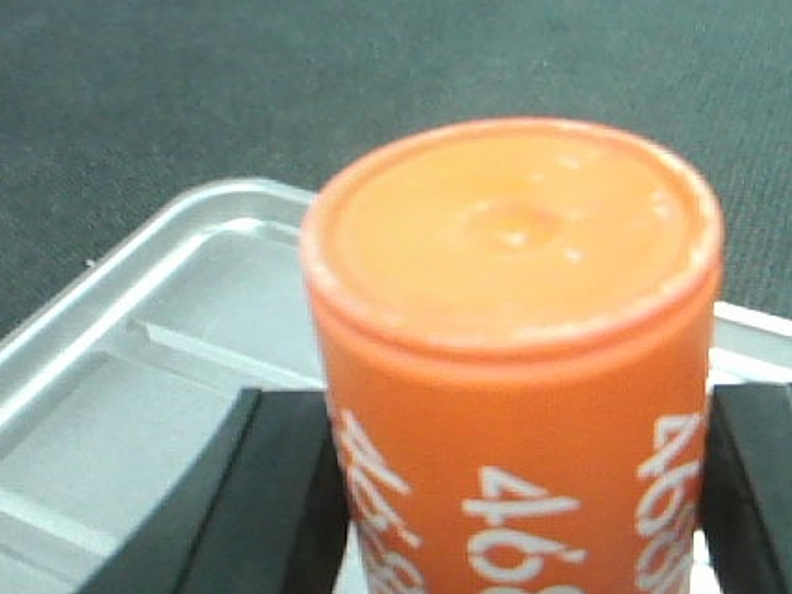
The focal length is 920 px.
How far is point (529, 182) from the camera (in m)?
0.09
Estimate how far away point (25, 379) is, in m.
0.18
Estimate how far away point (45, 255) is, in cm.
21.7
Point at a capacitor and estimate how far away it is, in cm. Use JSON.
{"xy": [514, 342], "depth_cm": 7.2}
